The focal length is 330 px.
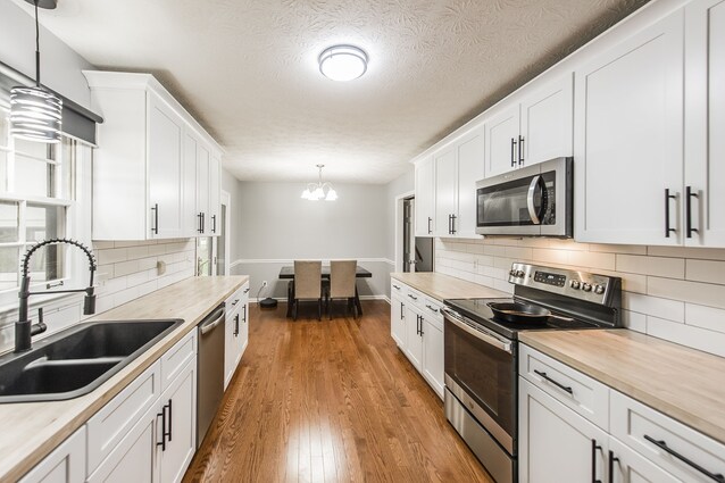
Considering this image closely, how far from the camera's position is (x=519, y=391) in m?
1.61

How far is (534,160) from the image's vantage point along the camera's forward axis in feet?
6.47

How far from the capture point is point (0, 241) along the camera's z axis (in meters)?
1.43

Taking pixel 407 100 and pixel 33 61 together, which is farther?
pixel 407 100

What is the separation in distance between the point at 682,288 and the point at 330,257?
18.1 feet

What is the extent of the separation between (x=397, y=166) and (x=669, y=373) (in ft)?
13.5

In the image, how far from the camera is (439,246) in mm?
3975

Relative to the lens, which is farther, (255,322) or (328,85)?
(255,322)

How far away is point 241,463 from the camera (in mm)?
1940

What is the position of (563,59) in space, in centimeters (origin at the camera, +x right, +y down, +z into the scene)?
(106, -96, 174)

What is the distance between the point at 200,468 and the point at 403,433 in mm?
1258

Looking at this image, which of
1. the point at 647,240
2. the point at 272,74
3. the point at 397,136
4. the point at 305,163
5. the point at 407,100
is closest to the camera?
the point at 647,240

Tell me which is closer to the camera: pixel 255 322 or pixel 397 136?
pixel 397 136

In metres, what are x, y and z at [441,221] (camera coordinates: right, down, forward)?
(0.78, -0.20, 3.24)

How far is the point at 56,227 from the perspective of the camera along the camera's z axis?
5.80 ft

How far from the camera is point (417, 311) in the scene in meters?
3.01

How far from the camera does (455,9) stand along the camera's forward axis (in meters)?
1.49

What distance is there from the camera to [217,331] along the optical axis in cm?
229

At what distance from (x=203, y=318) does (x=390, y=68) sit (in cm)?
193

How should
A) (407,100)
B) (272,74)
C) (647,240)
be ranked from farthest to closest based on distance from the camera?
(407,100) > (272,74) > (647,240)

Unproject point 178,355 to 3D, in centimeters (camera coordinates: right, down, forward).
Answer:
(-92, 57, 165)

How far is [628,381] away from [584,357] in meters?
0.21

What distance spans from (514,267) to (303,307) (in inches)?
171
